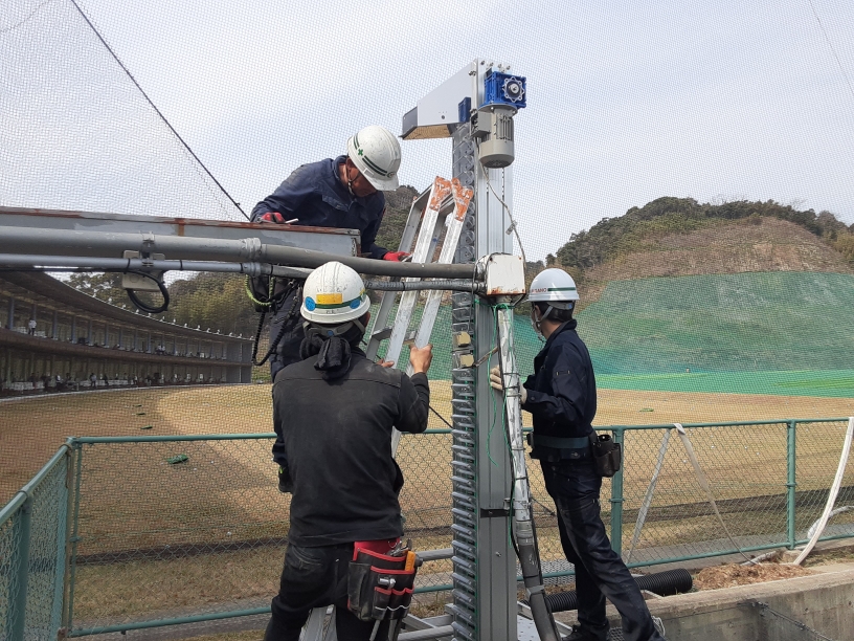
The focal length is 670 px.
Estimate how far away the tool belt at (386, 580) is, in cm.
220.0
